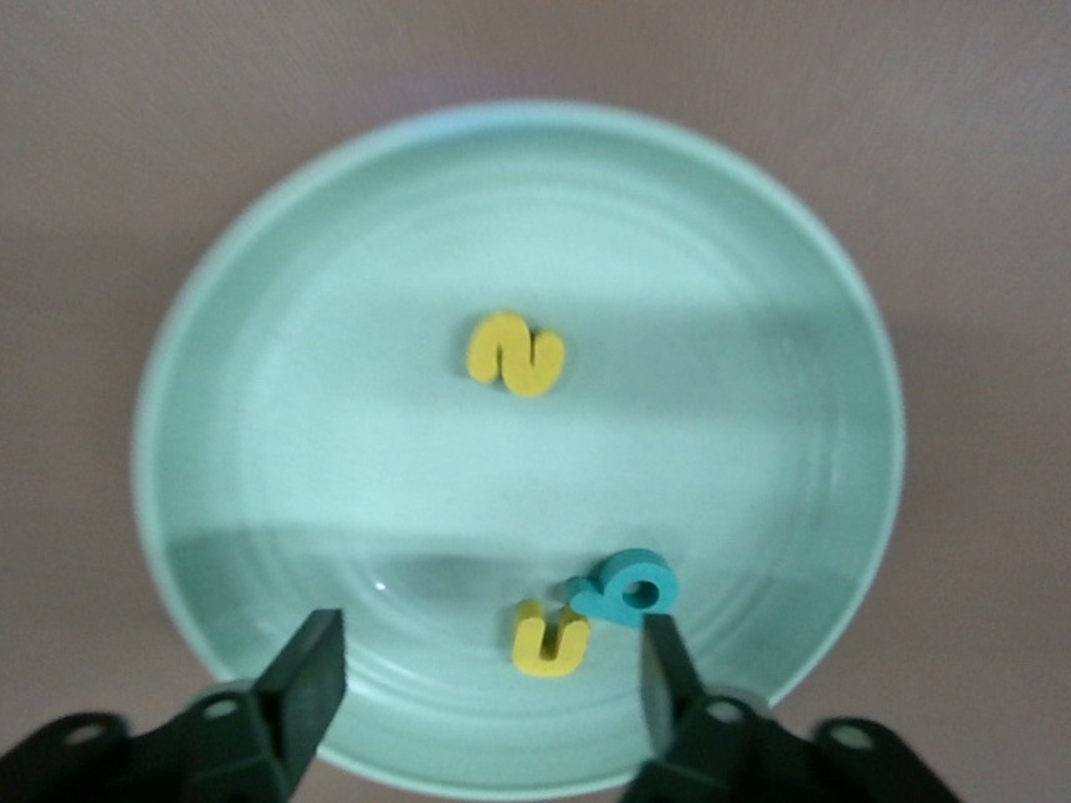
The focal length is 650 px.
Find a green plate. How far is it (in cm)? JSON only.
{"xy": [335, 419], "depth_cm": 17.9}
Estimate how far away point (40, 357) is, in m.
0.173
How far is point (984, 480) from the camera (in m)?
0.211
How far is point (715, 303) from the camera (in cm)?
17.6
